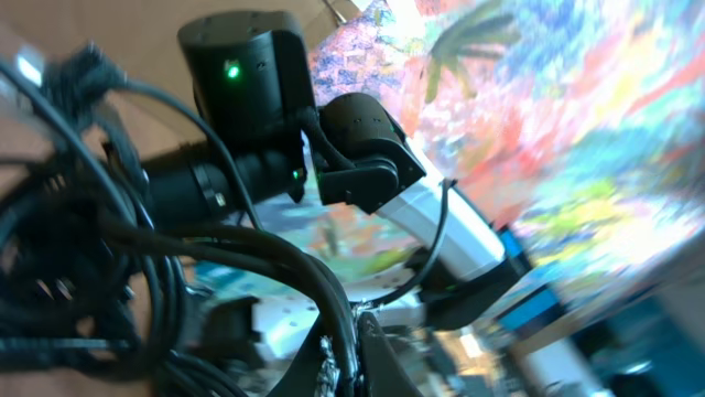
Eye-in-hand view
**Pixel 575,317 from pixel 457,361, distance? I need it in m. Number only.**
2.381

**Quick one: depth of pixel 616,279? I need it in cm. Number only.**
275.1

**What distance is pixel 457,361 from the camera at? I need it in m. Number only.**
1.490

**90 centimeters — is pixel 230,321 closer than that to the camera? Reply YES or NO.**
YES

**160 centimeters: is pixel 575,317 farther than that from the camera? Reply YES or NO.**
YES

